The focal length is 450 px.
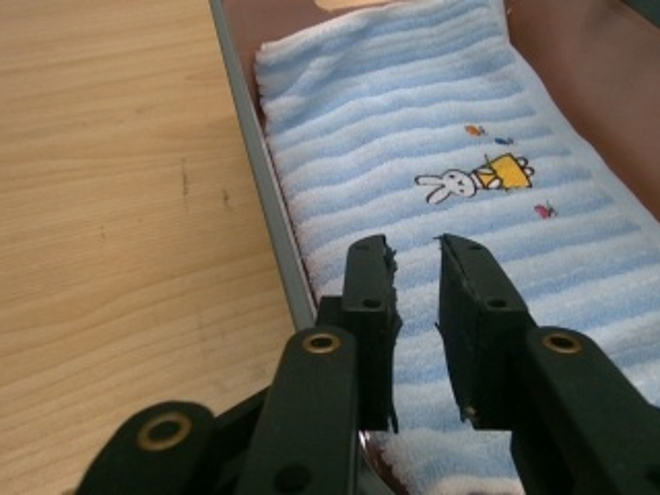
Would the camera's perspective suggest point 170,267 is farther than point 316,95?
No

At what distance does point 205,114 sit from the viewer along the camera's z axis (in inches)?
11.49

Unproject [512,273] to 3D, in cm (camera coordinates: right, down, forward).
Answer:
(7.9, 1.1, 18.8)

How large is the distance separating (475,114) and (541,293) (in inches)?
4.41

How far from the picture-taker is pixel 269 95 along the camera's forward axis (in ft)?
0.826

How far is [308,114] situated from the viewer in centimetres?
25.2

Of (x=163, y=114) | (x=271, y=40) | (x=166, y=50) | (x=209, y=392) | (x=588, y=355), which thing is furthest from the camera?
(x=166, y=50)

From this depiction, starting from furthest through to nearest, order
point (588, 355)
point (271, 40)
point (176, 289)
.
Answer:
point (271, 40), point (176, 289), point (588, 355)

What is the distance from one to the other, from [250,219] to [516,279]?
13.5 centimetres

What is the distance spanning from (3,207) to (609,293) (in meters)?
0.307

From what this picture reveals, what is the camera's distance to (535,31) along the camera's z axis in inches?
10.36

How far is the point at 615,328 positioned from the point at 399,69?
0.597ft

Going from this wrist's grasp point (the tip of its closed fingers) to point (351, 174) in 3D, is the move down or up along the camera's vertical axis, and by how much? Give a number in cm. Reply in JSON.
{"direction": "up", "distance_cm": 4.4}

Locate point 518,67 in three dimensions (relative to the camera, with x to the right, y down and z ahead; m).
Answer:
(0.112, -0.107, 0.256)

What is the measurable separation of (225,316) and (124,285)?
5.3 centimetres

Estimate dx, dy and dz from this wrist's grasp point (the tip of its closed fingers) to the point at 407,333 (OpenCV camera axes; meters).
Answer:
(0.011, 0.026, 0.060)

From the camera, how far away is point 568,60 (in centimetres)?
24.3

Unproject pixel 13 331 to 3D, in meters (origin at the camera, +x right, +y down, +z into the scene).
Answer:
(-0.140, 0.037, 0.210)

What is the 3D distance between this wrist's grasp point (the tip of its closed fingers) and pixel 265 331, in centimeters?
10.5

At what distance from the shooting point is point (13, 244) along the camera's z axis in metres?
0.239

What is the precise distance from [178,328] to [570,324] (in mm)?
168

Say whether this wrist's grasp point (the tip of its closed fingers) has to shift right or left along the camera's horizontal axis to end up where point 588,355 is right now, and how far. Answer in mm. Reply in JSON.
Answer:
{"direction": "right", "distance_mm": 20}

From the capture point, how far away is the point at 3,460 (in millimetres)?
178

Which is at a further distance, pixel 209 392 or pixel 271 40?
pixel 271 40

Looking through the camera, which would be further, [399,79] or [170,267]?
[399,79]

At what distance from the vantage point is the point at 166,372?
0.194 metres

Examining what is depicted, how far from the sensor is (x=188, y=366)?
0.195 metres
